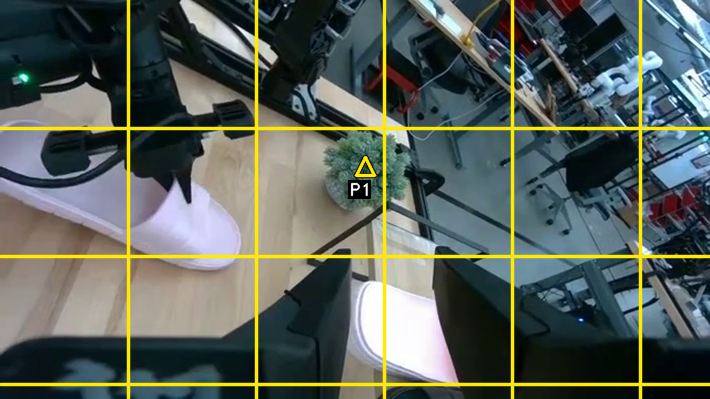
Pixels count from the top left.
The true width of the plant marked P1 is 0.13 m.
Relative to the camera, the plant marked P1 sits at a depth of 0.55 m.
